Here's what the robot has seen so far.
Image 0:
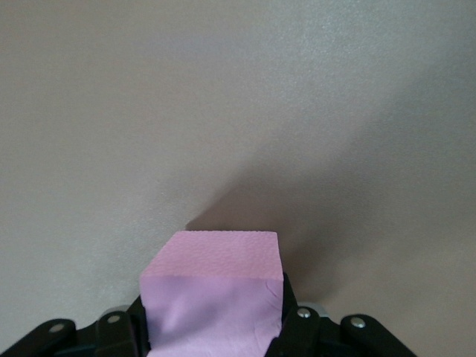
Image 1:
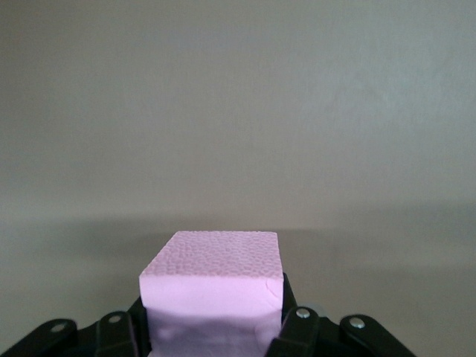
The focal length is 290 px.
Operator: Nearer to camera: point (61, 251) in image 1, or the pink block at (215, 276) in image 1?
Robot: the pink block at (215, 276) in image 1
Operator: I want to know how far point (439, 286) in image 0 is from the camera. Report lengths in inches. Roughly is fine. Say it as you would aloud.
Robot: six inches
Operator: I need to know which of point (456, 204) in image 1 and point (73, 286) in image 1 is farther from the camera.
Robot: point (73, 286) in image 1
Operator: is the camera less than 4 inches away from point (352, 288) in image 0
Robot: no
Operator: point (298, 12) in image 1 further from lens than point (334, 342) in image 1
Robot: yes
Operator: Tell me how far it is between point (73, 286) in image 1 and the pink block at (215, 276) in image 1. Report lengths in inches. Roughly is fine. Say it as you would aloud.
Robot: seven inches
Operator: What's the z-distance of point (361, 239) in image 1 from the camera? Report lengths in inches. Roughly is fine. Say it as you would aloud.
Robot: nine inches
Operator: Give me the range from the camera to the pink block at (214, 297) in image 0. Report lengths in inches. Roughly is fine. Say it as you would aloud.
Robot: five inches
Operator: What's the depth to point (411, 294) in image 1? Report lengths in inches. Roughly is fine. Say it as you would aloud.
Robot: nine inches
